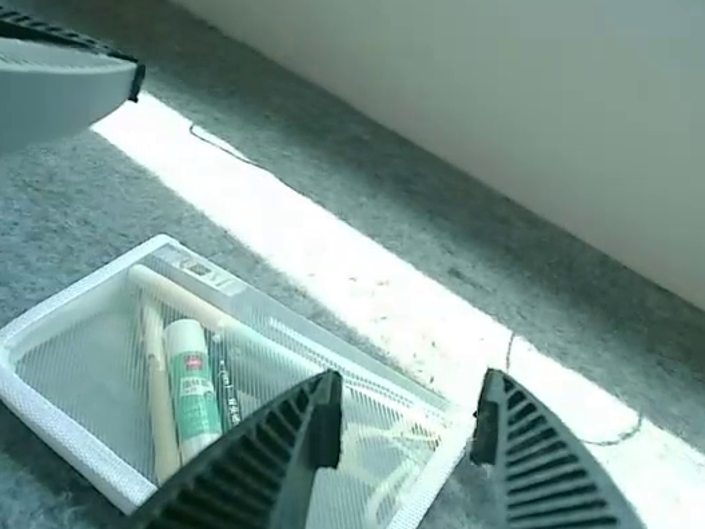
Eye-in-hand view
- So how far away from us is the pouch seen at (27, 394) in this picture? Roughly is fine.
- 0.28 m
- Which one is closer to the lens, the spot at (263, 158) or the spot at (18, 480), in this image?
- The spot at (18, 480)
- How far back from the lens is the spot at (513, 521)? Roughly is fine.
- 0.08 m
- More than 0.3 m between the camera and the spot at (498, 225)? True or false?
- True
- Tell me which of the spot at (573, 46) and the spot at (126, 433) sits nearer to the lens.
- The spot at (126, 433)
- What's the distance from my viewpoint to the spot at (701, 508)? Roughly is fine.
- 0.32 m
